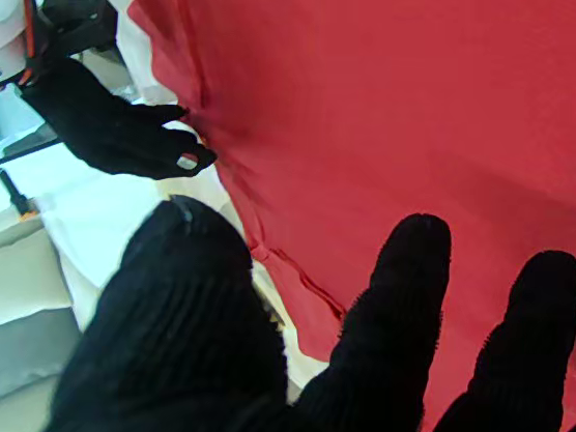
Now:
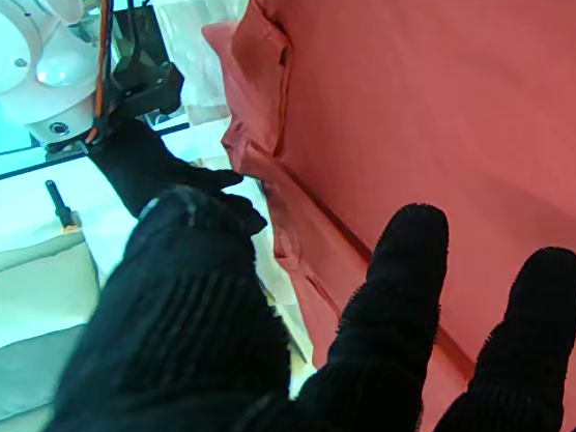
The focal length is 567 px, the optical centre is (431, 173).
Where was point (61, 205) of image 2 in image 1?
[16, 193]
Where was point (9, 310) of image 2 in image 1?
out of view
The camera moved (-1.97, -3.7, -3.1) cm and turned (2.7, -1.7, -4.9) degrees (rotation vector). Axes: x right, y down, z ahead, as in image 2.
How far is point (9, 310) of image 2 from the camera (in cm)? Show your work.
Same point in image 1: out of view, so can't triangulate
Estimated depth ≈ 80.3 cm
